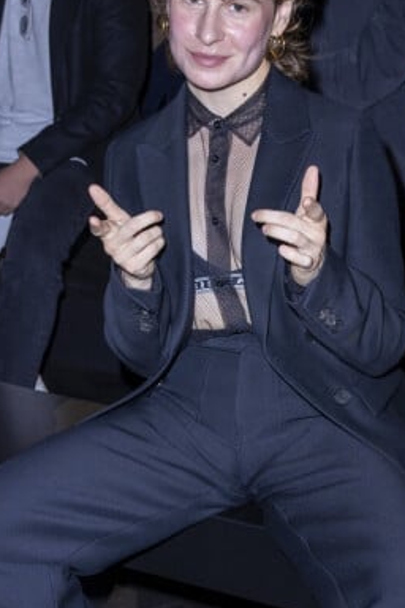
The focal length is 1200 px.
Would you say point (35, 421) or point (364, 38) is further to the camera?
point (364, 38)

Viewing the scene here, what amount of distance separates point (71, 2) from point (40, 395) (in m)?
1.16

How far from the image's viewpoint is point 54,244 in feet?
9.60

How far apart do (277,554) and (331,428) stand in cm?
21

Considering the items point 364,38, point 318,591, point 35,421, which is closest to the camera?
point 318,591

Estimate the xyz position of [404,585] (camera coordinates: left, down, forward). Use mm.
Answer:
(-244, 339, 1420)

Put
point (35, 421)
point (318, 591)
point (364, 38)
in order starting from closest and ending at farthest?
point (318, 591), point (35, 421), point (364, 38)

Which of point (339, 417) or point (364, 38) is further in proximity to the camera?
point (364, 38)

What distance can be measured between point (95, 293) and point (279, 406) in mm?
1827

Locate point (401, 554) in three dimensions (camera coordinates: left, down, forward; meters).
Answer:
(-0.25, 0.31, 1.46)

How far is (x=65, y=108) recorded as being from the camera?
3.11 m

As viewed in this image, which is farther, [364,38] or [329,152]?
[364,38]

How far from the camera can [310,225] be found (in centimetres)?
150

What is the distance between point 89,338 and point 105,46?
3.12ft

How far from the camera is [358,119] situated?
175 centimetres

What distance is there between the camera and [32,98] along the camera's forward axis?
3164 millimetres

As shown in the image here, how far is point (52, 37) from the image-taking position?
3.06 m

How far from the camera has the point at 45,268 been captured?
2.91 metres

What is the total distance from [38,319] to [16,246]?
7.1 inches

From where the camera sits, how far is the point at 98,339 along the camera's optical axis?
3.62 metres

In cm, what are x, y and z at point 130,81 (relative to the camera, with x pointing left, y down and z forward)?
(18, -54, 305)

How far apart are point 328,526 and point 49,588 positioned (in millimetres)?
392

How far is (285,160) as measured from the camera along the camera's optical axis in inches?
68.0
